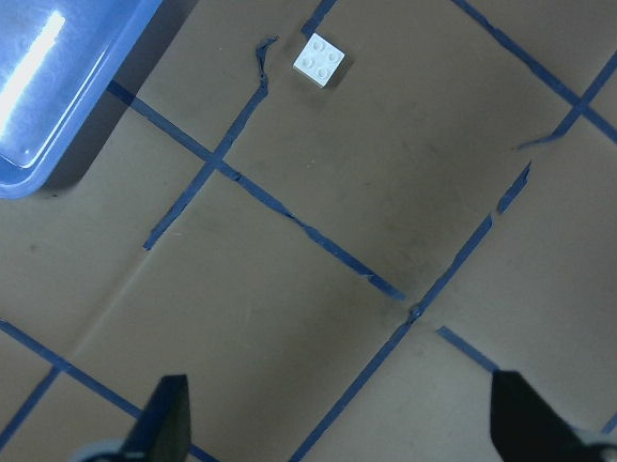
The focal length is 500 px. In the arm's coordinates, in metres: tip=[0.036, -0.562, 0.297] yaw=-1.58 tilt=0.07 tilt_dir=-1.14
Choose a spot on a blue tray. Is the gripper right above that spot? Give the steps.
Blue tray: at (52, 18)
Going straight down, the gripper lands at: (295, 242)
Offset right in the picture ≈ -0.201 m
Offset up in the picture ≈ 0.197 m
Picture right, in the arm's axes = (cos(yaw), sin(yaw)) = (cos(-1.58), sin(-1.58)) = (-0.009, -1.000)
Picture up, in the arm's axes = (-sin(yaw), cos(yaw)) = (1.000, -0.009)
Move = offset right · picture right + offset up · picture up = -0.201 · (-0.009, -1.000) + 0.197 · (1.000, -0.009) = (0.199, 0.199) m
Target = tip + move = (0.036, -0.562) + (0.199, 0.199) = (0.235, -0.363) m
Length of the move = √(0.199² + 0.199²) = 0.281 m
Lined up (within 0.02 m)? 0.281 ≥ 0.02, so no
